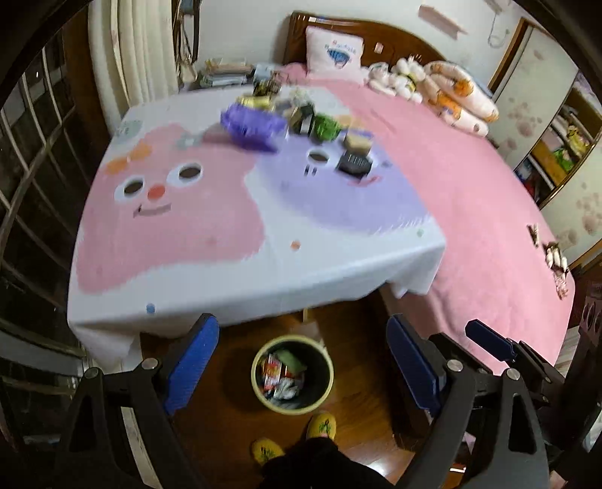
How far does the camera sit from the trash bin @ (292, 375)?
1) 773 mm 2) 1552 mm
Answer: 1)
Figure out whether the wooden floor @ (225, 425) or the purple bag @ (250, 124) is nearer the camera.
1) the wooden floor 2) the purple bag
Answer: 2)
Compute the depth of the dark flat box @ (354, 164) in camera coordinates.
1) 67 mm 2) 123 mm 3) 228 mm 4) 423 mm
Answer: 4)
Is it the pink bed @ (489, 225) or pixel (205, 236) that's farther from the camera?
1) pixel (205, 236) 2) the pink bed @ (489, 225)
Answer: 2)
Pixel (453, 337) or pixel (202, 304), farther from camera?
1) pixel (202, 304) 2) pixel (453, 337)
Answer: 2)
Which is nearest the camera out of pixel (168, 332) and pixel (105, 291)?
1) pixel (105, 291) 2) pixel (168, 332)
Answer: 1)
How far from the camera would you say the table @ (210, 240) is?
1) 821 mm 2) 1349 mm 3) 304 mm 4) 500 mm
Answer: 3)
Is pixel (205, 257) nearer the camera than pixel (389, 389), or is it the reverse?
1) pixel (205, 257) 2) pixel (389, 389)
Answer: 1)
